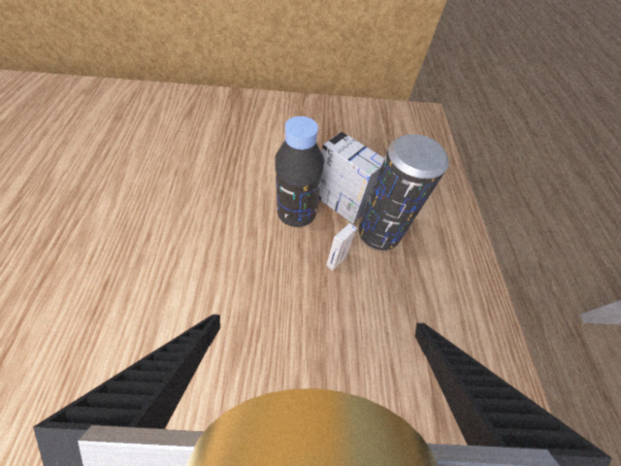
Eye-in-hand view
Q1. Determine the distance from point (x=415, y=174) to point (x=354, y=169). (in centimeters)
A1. approx. 7.7 centimeters

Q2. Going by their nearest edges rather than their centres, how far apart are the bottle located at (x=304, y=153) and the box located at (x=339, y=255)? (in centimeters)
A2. approx. 5.4 centimeters

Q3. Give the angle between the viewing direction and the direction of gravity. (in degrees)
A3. approx. 32 degrees

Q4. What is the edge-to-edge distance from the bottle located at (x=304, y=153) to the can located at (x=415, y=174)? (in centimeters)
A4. approx. 5.5 centimeters

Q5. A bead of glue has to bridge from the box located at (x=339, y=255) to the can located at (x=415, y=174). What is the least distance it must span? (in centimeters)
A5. approx. 3.0 centimeters

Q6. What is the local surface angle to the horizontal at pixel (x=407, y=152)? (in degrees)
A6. approx. 0 degrees

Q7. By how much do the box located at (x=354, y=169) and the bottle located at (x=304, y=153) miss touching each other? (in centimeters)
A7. approx. 0.9 centimeters

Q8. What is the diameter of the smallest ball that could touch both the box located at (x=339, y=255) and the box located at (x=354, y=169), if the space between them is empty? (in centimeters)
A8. approx. 4.5 centimeters

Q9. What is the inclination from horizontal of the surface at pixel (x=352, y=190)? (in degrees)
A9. approx. 90 degrees

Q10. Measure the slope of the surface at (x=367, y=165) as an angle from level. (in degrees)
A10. approx. 0 degrees

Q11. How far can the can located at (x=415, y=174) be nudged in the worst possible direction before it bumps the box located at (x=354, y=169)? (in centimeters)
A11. approx. 0.5 centimeters

